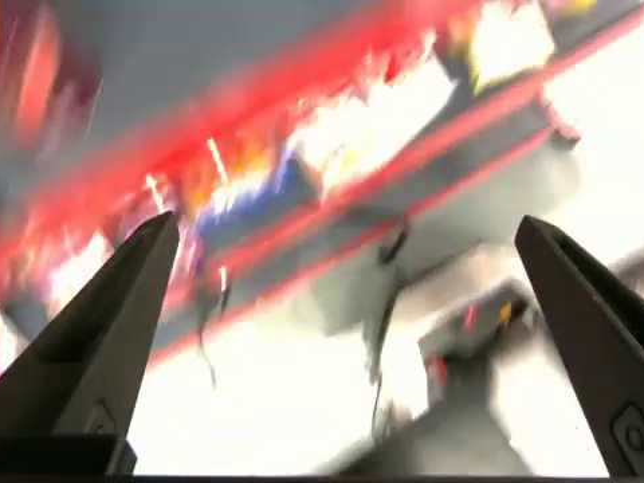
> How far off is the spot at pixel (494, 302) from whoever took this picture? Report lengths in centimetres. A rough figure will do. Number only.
100
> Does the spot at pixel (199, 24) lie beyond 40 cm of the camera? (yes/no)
No
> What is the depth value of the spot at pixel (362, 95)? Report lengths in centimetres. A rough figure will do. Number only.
69
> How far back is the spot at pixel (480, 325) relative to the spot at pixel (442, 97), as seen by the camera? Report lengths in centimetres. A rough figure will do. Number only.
31
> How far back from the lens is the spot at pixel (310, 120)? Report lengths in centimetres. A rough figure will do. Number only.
68
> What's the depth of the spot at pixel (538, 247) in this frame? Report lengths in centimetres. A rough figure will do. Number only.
11
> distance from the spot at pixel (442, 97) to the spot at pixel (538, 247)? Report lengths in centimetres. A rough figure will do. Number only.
66
